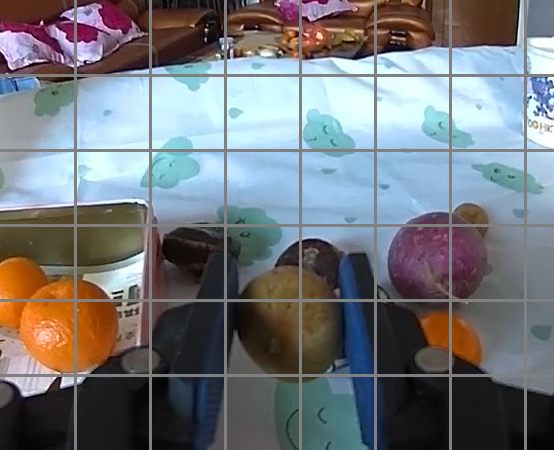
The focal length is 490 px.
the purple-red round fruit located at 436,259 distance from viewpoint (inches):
9
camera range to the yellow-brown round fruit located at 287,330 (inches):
4
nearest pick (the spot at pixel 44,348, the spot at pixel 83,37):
spot at pixel 44,348
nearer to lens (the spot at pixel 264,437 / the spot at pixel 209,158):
spot at pixel 264,437
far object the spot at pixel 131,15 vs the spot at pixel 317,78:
spot at pixel 131,15
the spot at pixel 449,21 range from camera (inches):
153
